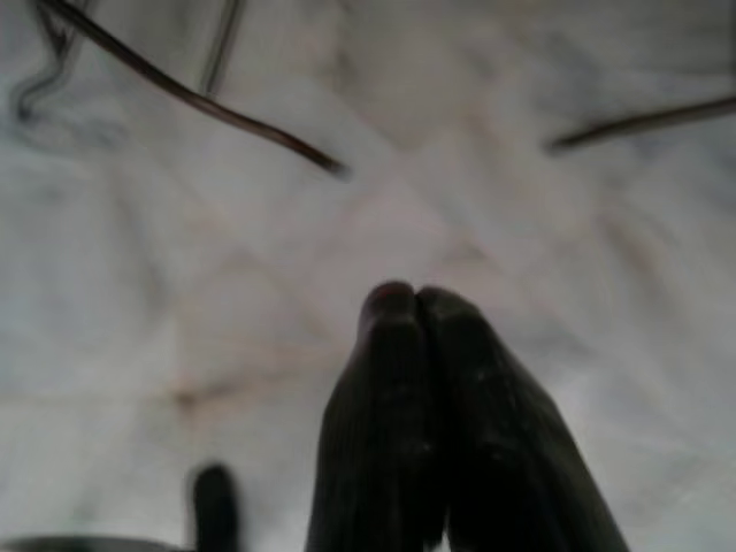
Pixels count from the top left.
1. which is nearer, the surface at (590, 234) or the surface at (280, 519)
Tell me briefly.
The surface at (280, 519) is closer.
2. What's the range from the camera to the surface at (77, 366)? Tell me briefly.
Roughly 77.2 cm.
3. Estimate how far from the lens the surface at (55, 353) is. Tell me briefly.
Approximately 78.7 cm.
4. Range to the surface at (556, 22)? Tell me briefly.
The surface at (556, 22) sits about 82.8 cm away.
